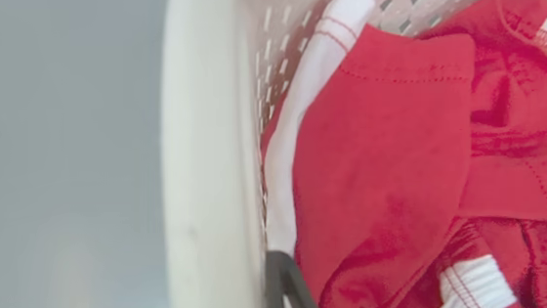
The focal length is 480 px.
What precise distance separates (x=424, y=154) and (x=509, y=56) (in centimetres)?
7.4

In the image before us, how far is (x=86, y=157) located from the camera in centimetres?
24.8

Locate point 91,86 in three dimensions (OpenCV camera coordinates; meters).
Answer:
(-0.096, -0.036, 0.258)

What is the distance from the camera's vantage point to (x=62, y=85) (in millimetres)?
257

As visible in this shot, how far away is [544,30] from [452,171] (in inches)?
3.42

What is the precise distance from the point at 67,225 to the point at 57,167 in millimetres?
31

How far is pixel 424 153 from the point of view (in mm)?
151

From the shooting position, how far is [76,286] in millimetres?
232

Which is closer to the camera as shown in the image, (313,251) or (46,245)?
(313,251)

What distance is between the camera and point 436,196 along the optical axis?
148 mm

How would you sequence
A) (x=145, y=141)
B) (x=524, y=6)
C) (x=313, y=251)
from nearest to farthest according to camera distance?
(x=313, y=251), (x=524, y=6), (x=145, y=141)

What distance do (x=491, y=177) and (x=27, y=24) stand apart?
242 millimetres

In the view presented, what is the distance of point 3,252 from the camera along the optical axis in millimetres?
234

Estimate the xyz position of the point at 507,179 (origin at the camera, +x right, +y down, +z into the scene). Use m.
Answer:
(0.084, 0.009, 0.175)

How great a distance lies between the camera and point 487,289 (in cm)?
15.7

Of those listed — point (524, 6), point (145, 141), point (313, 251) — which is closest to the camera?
point (313, 251)

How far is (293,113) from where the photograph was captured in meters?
0.154

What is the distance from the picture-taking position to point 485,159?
17.9 centimetres

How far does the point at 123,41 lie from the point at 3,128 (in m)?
0.078

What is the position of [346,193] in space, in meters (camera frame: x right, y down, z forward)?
(0.022, 0.012, 0.146)

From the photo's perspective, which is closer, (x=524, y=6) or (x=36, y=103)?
(x=524, y=6)

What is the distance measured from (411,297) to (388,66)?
7.9cm

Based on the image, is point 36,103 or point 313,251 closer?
point 313,251
